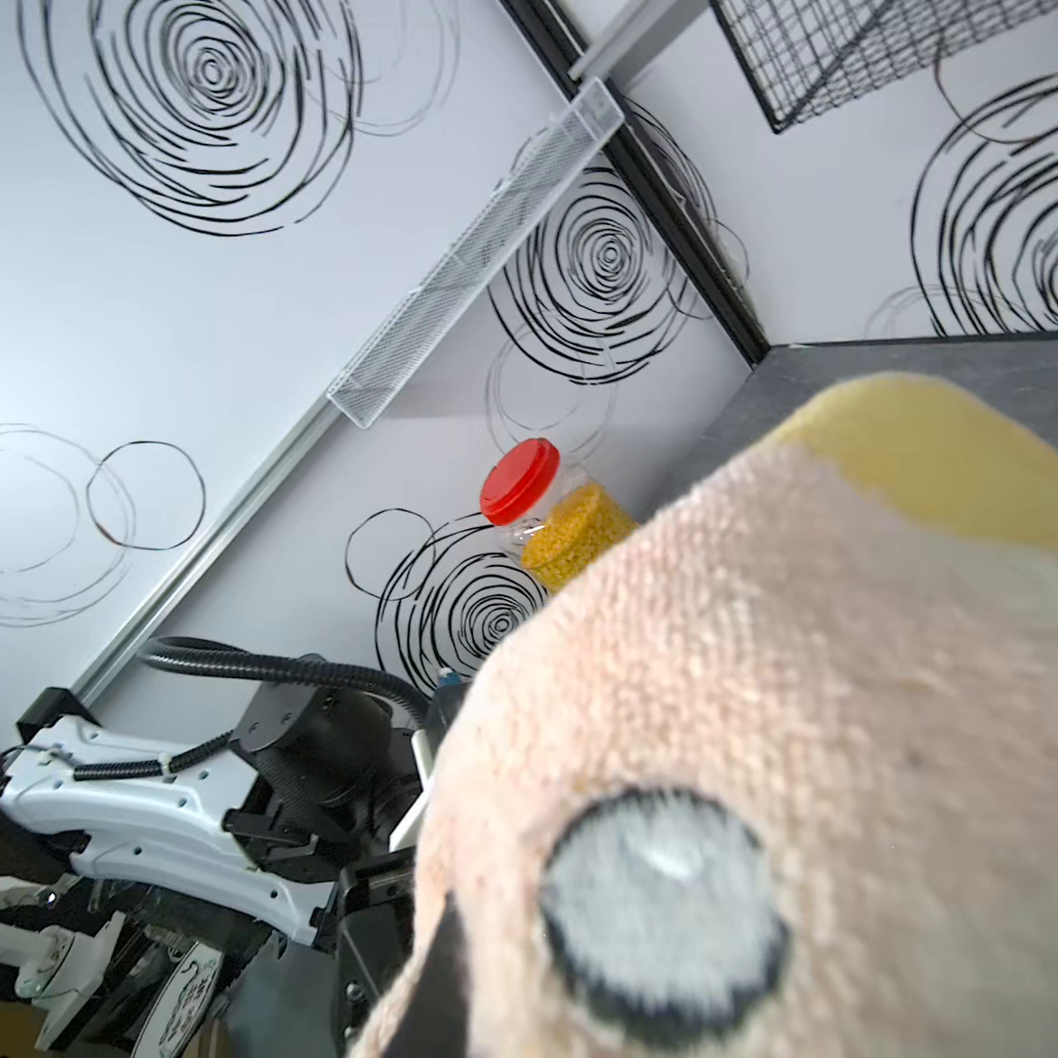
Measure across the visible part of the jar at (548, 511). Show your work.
Real span ≈ 12.7 cm
Edge pixels: (507, 550), (589, 474)
Span in the image = sqrt((589 - 507)^2 + (550 - 474)^2) = 112 px
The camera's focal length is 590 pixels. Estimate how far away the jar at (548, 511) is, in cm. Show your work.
Depth = focal length * real span / span in the image = 590 * 12.7 / 112 = 66.9 cm
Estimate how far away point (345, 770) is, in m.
0.321
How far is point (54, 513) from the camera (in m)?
0.646
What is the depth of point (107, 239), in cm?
61.1
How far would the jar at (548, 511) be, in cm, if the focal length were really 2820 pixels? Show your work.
Depth = focal length * real span / span in the image = 2820 * 12.7 / 112 = 319.8 cm
